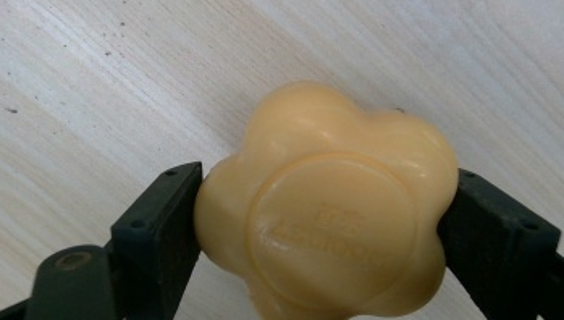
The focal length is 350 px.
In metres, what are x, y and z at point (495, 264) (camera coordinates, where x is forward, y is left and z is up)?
(0.070, -0.043, -0.021)

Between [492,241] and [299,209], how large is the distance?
0.04 metres

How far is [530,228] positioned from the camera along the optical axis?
6.6 cm

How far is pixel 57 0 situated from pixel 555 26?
17.7 centimetres

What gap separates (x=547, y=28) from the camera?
0.12 m

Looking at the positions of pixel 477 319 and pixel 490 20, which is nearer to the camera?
pixel 490 20

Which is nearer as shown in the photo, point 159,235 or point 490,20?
point 159,235

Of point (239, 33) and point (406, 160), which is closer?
point (406, 160)

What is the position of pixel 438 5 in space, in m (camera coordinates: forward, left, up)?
(0.121, -0.054, 0.054)

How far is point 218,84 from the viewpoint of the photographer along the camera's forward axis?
13.3cm

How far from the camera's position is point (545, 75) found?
0.12m

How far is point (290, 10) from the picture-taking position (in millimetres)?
125

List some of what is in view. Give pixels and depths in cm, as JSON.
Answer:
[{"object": "worktop", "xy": [89, 68], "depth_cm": 13.3}, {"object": "yellow-orange soap bar", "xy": [328, 209], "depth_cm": 7.3}]

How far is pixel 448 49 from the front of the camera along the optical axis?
12.4cm

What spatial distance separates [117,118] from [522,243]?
137 mm

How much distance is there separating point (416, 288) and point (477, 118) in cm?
8.0

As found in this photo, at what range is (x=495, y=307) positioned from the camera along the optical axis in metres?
0.07

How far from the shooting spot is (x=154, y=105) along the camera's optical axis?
5.38 inches
